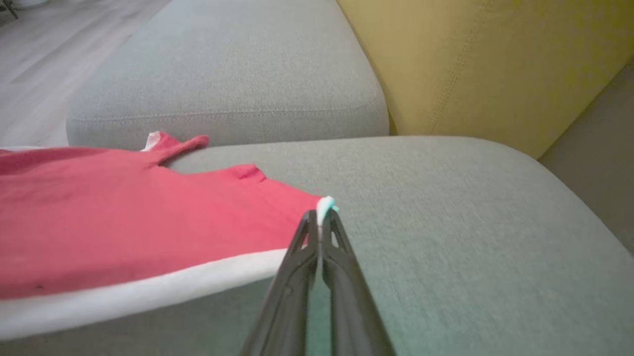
> For this image, determine the depth of the point at <45, 132>. In millimeters, please.
848 mm
> For this image, determine the depth of the point at <573, 155>. In millimeters, please.
430 mm
> For this image, determine the depth of the point at <511, 18>. In millimeters, please.
277 mm
